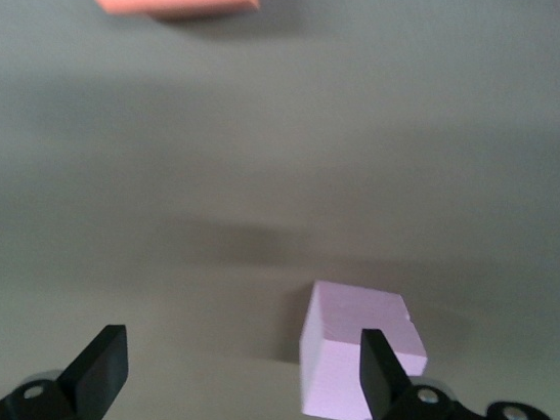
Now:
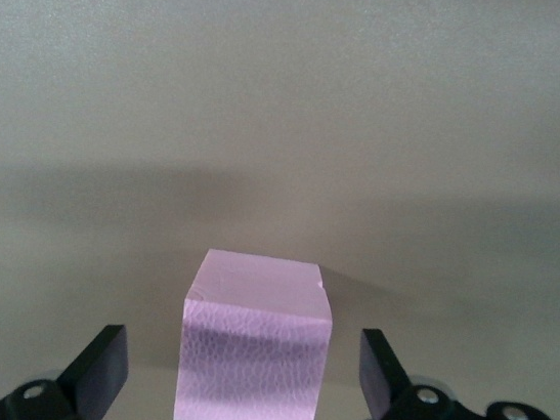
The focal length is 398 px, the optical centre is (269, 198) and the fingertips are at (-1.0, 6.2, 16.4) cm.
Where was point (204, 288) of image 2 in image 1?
[331, 327]
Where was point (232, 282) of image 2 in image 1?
[348, 319]
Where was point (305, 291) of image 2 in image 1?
[400, 326]
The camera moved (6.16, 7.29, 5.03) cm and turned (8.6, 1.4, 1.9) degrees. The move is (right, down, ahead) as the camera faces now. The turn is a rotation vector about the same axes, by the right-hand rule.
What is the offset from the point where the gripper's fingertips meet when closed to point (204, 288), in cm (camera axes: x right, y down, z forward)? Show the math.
In image 1: (331, 327)
Lens distortion: small
With the camera's turn undone = (331, 327) rotated by (-8.6, -1.4, -1.9) degrees = (330, 394)
Parallax in x = 330 - 204 = 126 px
Pixels from centre = 330 - 269 = 61 px
Depth = (focal length · move right - pixels from centre · move ahead) / parallax = (398 · 6.16 - 61 · 5.03) / 126 = (2451.68 - 306.83) / 126 = 2144.85 / 126 = 17.0 cm
Right of the camera = (x - centre x) · depth / focal length = (204 - 269) · 17.0 / 398 = -2.8 cm
Down from the camera = (y - centre y) · depth / focal length = (288 - 198) · 17.0 / 398 = 3.8 cm
Offset = (right, down, depth) - fingertips = (-2.8, 3.8, 17.0) - (-1.0, 6.2, 16.4) = (-1.8, -2.4, 0.6) cm
Would closing now pinch that exact spot? no
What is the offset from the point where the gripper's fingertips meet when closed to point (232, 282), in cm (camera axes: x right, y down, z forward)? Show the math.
In image 1: (348, 319)
Lens distortion: small
With the camera's turn undone = (348, 319) rotated by (-8.6, -1.4, -1.9) degrees = (347, 384)
Parallax in x = 347 - 232 = 115 px
Pixels from centre = 347 - 269 = 78 px
Depth = (focal length · move right - pixels from centre · move ahead) / parallax = (398 · 6.16 - 78 · 5.03) / 115 = (2451.68 - 392.34) / 115 = 2059.34 / 115 = 17.9 cm
Right of the camera = (x - centre x) · depth / focal length = (232 - 269) · 17.9 / 398 = -1.7 cm
Down from the camera = (y - centre y) · depth / focal length = (282 - 198) · 17.9 / 398 = 3.8 cm
Offset = (right, down, depth) - fingertips = (-1.7, 3.8, 17.9) - (-1.0, 6.2, 16.4) = (-0.7, -2.4, 1.5) cm
Would closing now pinch that exact spot? no
